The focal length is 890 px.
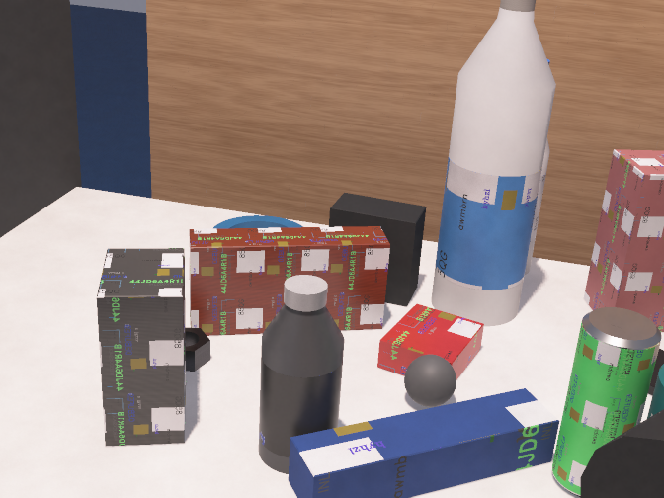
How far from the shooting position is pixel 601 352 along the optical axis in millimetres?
588

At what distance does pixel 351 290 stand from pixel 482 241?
0.427 feet

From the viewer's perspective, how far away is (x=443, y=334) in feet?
2.568

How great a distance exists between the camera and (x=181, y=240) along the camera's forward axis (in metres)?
0.996

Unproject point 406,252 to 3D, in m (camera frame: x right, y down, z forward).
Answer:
(0.072, 0.003, 0.861)

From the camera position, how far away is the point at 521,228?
82.4 centimetres

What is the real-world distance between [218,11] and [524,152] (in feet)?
2.057

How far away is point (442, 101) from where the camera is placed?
1230mm

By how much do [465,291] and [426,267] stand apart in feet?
0.420

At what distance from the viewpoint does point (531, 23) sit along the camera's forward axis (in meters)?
0.769

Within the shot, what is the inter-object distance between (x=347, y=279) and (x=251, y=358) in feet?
0.371

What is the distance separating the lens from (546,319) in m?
0.879

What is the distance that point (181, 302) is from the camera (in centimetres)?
61.9

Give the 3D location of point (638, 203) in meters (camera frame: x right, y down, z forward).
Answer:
(0.280, -0.042, 0.804)

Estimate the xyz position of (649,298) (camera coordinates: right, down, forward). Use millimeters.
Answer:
(306, 48, 850)

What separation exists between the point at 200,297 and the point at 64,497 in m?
0.233

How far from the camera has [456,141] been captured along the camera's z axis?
31.91 inches

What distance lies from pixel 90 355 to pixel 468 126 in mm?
388
